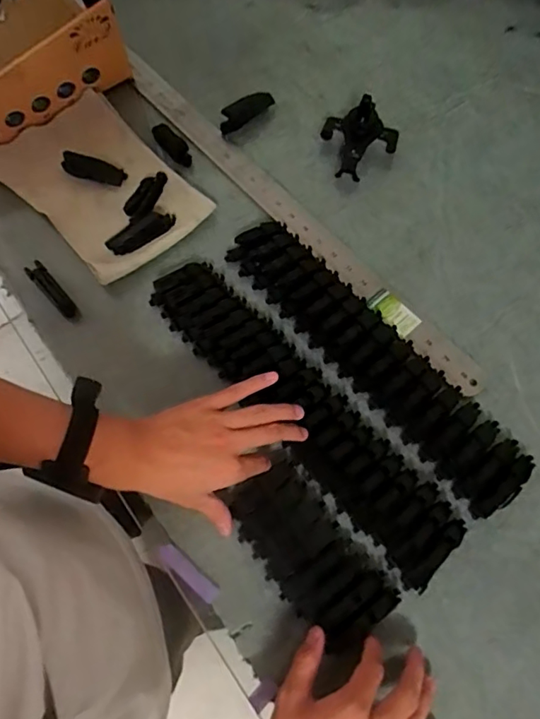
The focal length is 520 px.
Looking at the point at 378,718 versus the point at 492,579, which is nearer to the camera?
the point at 378,718

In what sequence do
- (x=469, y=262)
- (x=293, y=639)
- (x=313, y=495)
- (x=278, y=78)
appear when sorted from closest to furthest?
1. (x=293, y=639)
2. (x=313, y=495)
3. (x=469, y=262)
4. (x=278, y=78)

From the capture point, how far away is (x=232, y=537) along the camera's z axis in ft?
1.66

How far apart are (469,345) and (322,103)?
0.41 metres

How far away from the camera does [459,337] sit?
595mm

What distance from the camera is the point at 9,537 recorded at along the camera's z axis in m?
0.39

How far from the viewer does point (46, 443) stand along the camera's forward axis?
39.7 cm

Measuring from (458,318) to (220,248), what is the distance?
298 millimetres

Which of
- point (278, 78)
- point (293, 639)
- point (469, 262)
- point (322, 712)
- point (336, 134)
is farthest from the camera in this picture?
point (278, 78)

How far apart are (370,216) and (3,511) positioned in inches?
20.33

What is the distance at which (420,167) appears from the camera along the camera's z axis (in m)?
0.69

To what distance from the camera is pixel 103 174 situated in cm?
66.3

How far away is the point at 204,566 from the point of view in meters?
0.50

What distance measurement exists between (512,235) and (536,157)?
134 mm

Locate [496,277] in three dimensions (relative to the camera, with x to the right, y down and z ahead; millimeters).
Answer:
(272, -98, 623)

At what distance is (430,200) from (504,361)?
22.8 centimetres

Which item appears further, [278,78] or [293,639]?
[278,78]

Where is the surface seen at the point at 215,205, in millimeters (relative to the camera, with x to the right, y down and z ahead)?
(-69, -195, 658)

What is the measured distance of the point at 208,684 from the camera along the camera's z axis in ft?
4.04

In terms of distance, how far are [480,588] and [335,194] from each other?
485 mm

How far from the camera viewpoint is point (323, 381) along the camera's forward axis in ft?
1.89

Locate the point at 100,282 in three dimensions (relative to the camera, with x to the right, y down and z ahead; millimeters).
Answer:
(-201, -91, 618)

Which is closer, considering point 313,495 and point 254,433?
point 254,433
